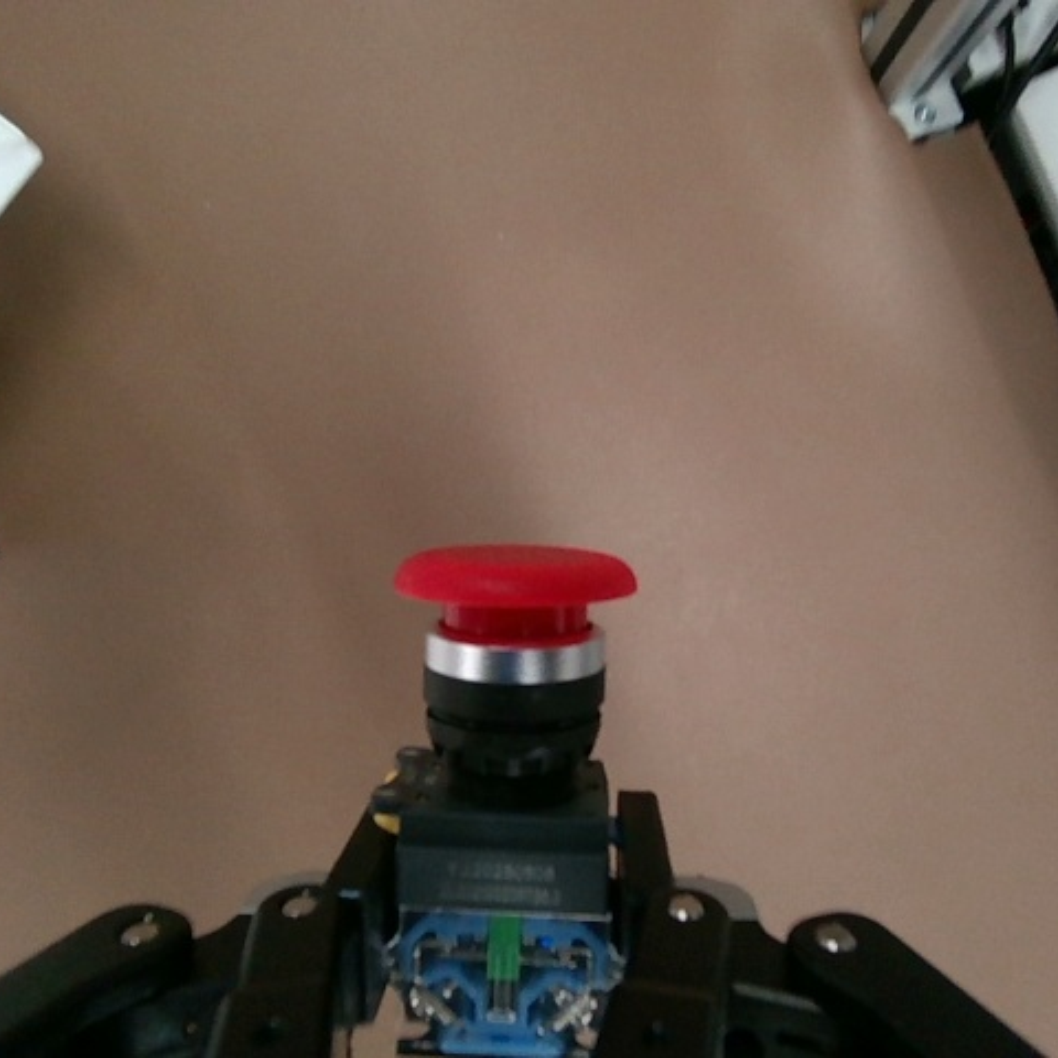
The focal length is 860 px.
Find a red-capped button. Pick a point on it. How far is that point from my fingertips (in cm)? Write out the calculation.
Where the fingertips would meet: at (520, 843), depth: about 16.4 cm
Red-capped button: at (505, 594), depth: about 12.5 cm
Ahead = object depth - fingertip depth = 12.5 - 16.4 = -3.9 cm
Right of the fingertips: about 0.0 cm
Down from the fingertips: about -5.1 cm
Distance = sqrt(ahead^2 + right^2 + down^2) = sqrt((-3.9)^2 + 0.0^2 + (-5.1)^2) = 6.4 cm
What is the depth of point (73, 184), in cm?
47.4
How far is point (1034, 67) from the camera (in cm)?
44.3
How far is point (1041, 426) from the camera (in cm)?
48.0
